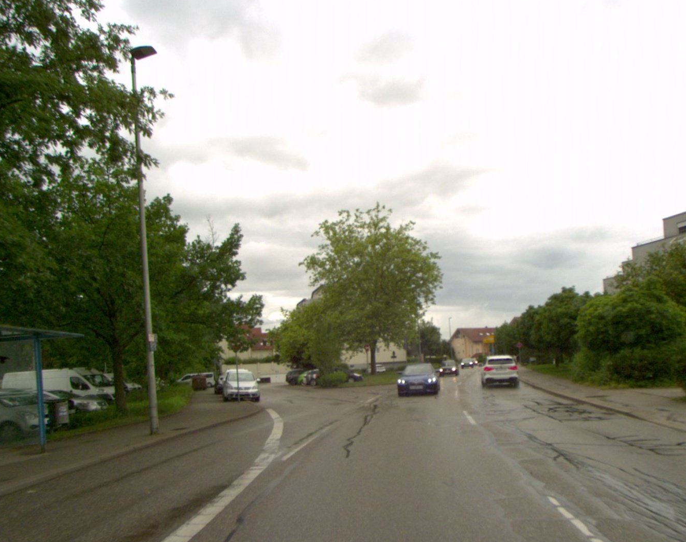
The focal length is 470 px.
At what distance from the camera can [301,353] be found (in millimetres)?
52811

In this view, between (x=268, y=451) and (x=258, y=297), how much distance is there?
37.3ft

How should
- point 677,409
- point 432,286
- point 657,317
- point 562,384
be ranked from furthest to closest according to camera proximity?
point 432,286 > point 562,384 > point 657,317 > point 677,409

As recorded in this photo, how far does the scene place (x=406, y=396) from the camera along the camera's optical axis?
2106 centimetres

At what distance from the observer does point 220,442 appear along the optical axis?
10261 mm

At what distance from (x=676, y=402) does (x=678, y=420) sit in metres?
2.79

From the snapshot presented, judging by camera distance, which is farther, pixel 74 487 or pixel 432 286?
pixel 432 286

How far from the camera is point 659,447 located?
7.46 metres

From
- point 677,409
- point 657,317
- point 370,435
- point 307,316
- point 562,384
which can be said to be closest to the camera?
point 370,435

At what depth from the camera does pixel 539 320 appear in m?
33.1

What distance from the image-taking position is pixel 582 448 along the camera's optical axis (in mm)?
7553

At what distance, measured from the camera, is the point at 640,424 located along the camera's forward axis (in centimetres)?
974

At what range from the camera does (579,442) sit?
8150mm

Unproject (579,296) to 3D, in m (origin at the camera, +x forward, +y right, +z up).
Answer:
(26.54, 13.74, -1.48)

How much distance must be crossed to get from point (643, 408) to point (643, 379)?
16.9 feet

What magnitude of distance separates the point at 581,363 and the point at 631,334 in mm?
3971

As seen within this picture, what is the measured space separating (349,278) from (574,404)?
36.8 meters

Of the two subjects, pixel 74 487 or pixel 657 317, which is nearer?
pixel 74 487

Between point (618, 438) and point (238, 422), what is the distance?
33.0ft

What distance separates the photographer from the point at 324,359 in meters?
35.2

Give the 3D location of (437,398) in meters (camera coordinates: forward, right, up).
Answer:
(18.98, 4.01, -5.34)

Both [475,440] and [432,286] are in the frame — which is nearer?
[475,440]

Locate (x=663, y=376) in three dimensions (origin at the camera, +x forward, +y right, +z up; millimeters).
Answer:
(16308, 11963, -3847)
